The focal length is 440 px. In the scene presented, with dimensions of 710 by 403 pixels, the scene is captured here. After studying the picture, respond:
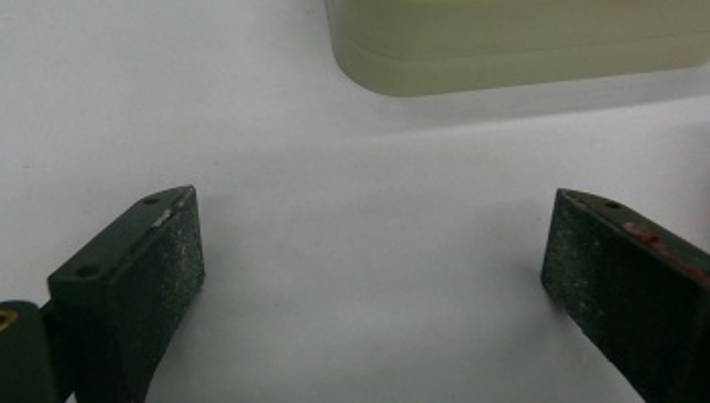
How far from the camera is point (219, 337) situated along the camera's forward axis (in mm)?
93

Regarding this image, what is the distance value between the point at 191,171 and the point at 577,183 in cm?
9.9

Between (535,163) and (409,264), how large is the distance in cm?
4.5

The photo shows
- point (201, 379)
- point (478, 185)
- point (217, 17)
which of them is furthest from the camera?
point (217, 17)

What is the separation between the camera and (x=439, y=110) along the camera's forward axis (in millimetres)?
124

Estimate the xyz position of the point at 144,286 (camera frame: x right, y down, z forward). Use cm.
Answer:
(-3.3, 1.3, 6.6)

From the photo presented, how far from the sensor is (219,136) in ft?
0.381

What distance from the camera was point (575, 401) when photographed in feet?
0.302

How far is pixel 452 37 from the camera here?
110mm

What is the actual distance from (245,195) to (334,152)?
0.084ft

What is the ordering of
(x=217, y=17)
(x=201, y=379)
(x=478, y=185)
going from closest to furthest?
1. (x=201, y=379)
2. (x=478, y=185)
3. (x=217, y=17)

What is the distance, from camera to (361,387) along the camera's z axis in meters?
0.091

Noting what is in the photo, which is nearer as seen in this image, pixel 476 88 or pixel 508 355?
pixel 508 355

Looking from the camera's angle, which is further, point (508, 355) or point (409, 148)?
point (409, 148)

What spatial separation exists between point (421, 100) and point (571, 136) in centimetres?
4.1

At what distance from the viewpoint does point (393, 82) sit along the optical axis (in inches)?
4.77

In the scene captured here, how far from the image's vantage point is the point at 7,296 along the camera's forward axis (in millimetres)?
95

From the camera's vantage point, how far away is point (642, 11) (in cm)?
11.3

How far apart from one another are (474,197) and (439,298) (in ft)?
0.091

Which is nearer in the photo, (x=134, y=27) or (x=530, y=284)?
(x=530, y=284)

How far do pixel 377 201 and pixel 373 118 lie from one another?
0.084 feet

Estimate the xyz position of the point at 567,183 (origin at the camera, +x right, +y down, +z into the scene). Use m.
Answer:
(0.054, -0.005, 0.115)

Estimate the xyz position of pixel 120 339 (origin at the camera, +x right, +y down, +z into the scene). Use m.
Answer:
(-0.033, 0.019, 0.060)
